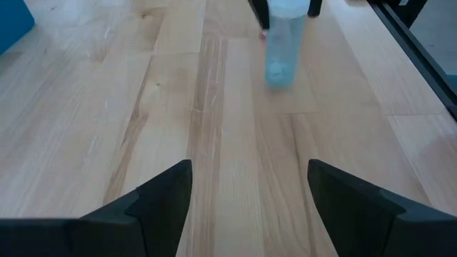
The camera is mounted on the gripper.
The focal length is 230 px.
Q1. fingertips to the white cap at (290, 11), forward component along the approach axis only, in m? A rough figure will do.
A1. Roughly 0.05 m.

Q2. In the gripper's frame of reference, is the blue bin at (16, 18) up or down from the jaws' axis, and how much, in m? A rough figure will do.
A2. Up by 0.08 m.

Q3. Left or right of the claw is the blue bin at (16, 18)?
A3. Left.

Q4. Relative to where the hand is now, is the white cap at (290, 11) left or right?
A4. Right.

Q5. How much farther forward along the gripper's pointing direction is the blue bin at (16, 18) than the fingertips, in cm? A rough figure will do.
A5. Roughly 18 cm.

